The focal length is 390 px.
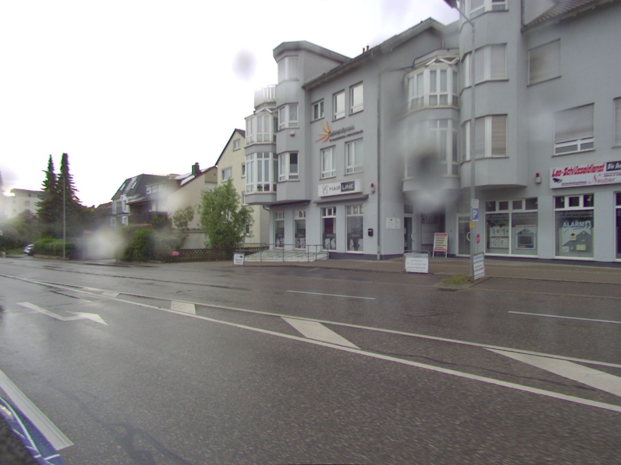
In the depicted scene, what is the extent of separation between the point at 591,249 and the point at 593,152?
348 cm

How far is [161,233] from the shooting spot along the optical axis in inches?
1433

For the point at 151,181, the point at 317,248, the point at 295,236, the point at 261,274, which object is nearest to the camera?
the point at 261,274

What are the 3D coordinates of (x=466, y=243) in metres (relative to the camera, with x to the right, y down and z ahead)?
(7.85, 0.57, 19.17)

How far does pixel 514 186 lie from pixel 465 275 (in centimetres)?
546

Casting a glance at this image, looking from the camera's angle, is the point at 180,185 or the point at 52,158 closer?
the point at 180,185

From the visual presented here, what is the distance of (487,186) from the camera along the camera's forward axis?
1576cm

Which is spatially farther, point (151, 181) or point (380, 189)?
point (151, 181)

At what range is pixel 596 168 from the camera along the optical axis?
1353cm

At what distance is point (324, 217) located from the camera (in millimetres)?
22272

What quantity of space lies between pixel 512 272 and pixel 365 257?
747cm

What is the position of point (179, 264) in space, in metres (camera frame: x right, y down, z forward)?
(-9.18, 2.22, 27.66)

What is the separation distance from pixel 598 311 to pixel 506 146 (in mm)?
6883

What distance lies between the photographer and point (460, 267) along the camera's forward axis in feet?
48.5

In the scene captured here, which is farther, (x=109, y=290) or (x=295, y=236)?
(x=295, y=236)

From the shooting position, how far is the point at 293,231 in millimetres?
24318

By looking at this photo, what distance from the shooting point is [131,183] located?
6667 centimetres

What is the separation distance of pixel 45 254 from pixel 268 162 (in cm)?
3607

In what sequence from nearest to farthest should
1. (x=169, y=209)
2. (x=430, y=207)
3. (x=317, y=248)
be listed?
(x=430, y=207) < (x=317, y=248) < (x=169, y=209)

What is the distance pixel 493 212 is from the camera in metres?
17.0

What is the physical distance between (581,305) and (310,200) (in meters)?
14.0

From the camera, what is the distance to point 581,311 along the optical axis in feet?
46.6

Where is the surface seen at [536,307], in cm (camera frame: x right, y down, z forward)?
(925, 297, 1544)
